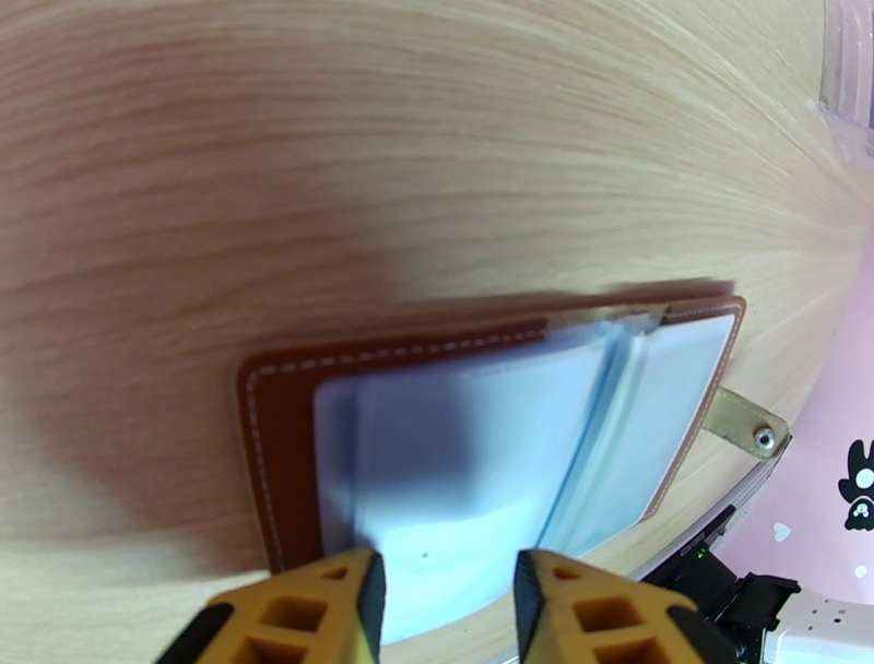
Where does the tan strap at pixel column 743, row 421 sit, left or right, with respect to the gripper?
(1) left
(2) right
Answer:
(2)
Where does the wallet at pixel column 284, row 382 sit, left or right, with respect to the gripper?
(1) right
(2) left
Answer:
(2)
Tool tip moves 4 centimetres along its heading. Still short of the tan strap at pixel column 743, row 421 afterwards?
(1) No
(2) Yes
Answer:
(2)
